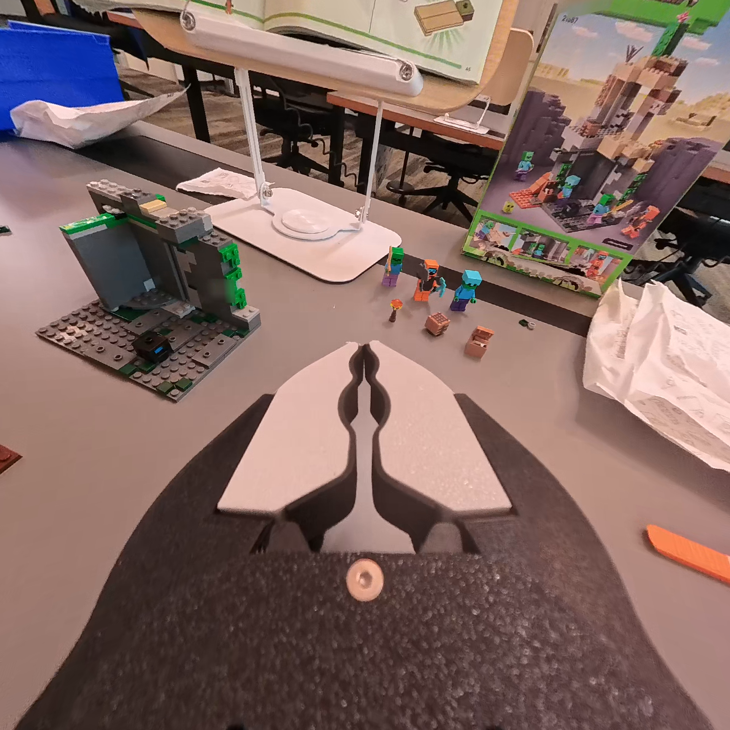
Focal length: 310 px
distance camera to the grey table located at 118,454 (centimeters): 18
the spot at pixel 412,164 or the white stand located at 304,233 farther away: spot at pixel 412,164
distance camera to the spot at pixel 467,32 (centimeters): 25
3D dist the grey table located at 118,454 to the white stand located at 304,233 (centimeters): 30
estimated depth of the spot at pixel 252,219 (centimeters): 39
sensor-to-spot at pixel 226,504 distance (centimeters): 6
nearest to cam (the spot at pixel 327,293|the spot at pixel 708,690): spot at pixel 708,690
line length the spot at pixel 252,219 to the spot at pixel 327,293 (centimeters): 17
